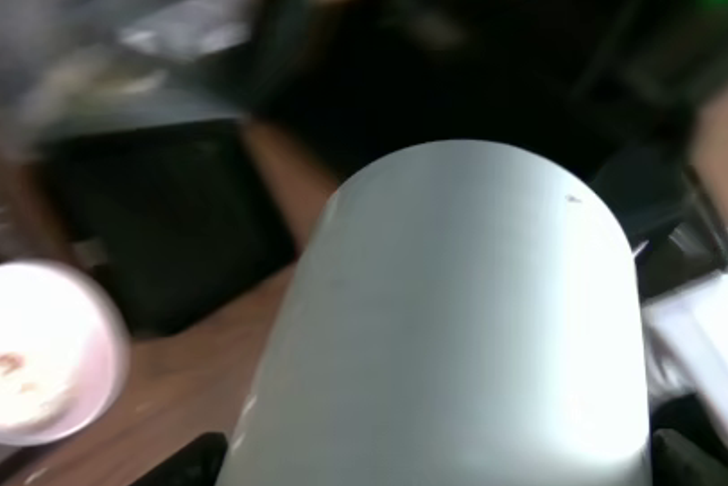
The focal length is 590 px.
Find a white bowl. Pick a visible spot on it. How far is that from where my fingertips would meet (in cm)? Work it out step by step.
Where the fingertips would meet: pixel (421, 465), depth: about 9.5 cm
White bowl: pixel (26, 311), depth: about 41.5 cm
Forward = object depth - fingertip depth = 41.5 - 9.5 = 32.0 cm
Right of the fingertips: about -28.8 cm
Down from the fingertips: about 0.3 cm
Total distance = sqrt(forward^2 + right^2 + down^2) = sqrt(32.0^2 + (-28.8)^2 + 0.3^2) = 43.1 cm
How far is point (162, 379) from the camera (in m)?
0.523
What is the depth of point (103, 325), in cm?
43.4
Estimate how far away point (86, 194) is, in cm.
51.6
